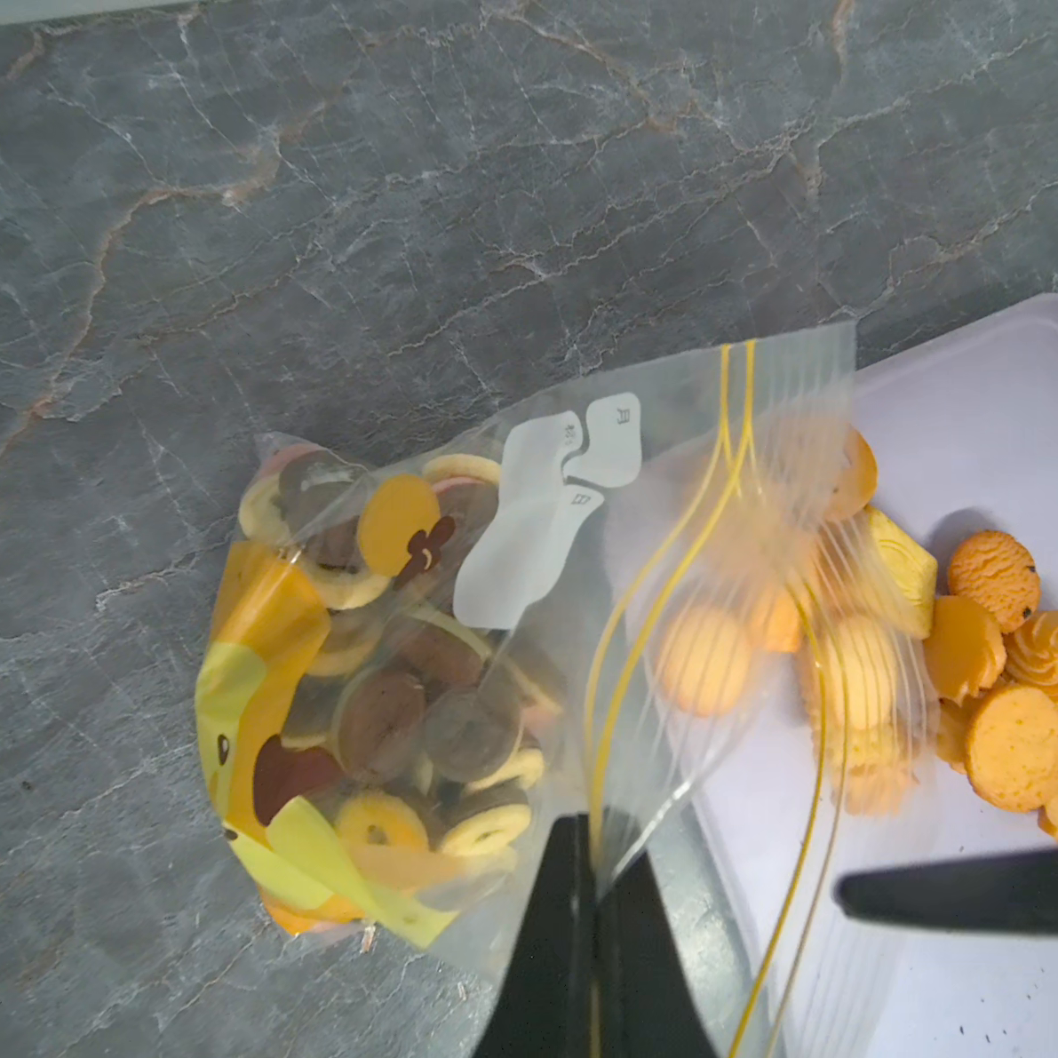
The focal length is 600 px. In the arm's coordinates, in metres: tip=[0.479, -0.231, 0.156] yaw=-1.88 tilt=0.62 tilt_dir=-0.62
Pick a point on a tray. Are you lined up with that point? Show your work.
Tray: pixel (999, 419)
Spot straight below the gripper: (532, 739)
Offset right in the picture ~ 0.226 m
Offset up in the picture ~ 0.113 m
Picture right, in the arm's axes = (cos(yaw), sin(yaw)) = (cos(-1.88), sin(-1.88)) = (-0.304, -0.953)
Picture up, in the arm's axes = (-sin(yaw), cos(yaw)) = (0.953, -0.304)
Move = offset right * picture right + offset up * picture up = 0.226 * (-0.304, -0.953) + 0.113 * (0.953, -0.304) = (0.039, -0.250) m
New position = tip + move = (0.479, -0.231) + (0.039, -0.250) = (0.518, -0.481) m
Distance to move = sqrt(0.039**2 + (-0.250)**2) = 0.253 m
Lined up (within 0.02 m)? 0.253 >= 0.02, so no
